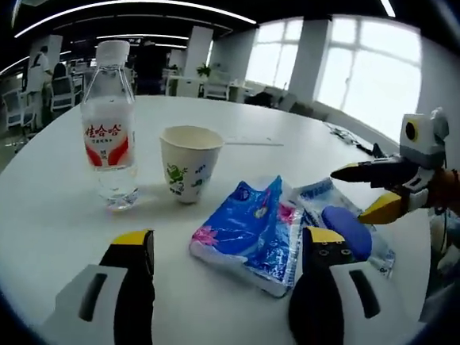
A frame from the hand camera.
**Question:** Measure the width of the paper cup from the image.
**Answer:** 5.9 centimeters

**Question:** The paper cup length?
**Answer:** 8.7 centimeters

